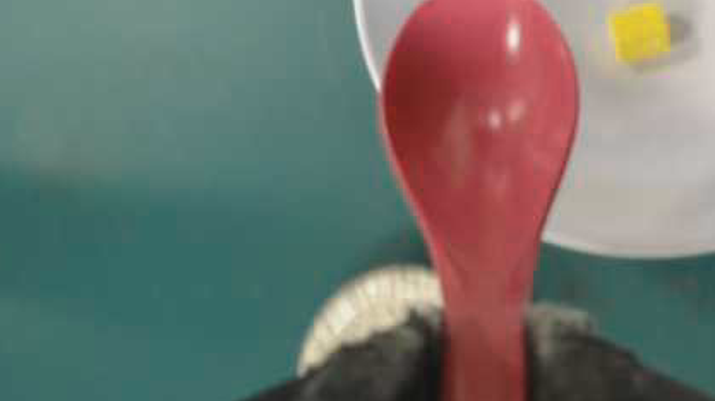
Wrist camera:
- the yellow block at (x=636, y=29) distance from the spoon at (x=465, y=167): 6.0 inches.
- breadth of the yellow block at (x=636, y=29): 0.6 inches.
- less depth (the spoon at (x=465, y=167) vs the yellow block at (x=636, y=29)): The spoon.
